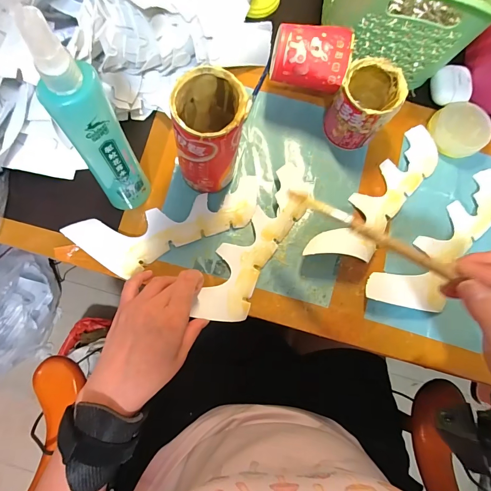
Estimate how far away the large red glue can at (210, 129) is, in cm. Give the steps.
Edges: (220, 67), (189, 186)
Physical size ≈ 12.5 cm
Apparent size = sqrt((220 - 189)^2 + (186 - 67)^2) = 123 px
Focal length ≈ 320 px
Depth = focal length * physical size / apparent size = 320 * 12.5 / 123 = 32.5 cm
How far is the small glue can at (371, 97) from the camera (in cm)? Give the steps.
Edges: (389, 60), (342, 149)
Physical size ≈ 11.6 cm
Apparent size = sqrt((389 - 342)^2 + (149 - 60)^2) = 101 px
Depth = focal length * physical size / apparent size = 320 * 11.6 / 101 = 36.8 cm
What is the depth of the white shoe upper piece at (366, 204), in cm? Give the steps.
Edges: (421, 125), (306, 256)
Physical size ≈ 21.3 cm
Apparent size = sqrt((421 - 306)^2 + (256 - 125)^2) = 174 px
Depth = focal length * physical size / apparent size = 320 * 21.3 / 174 = 39.2 cm
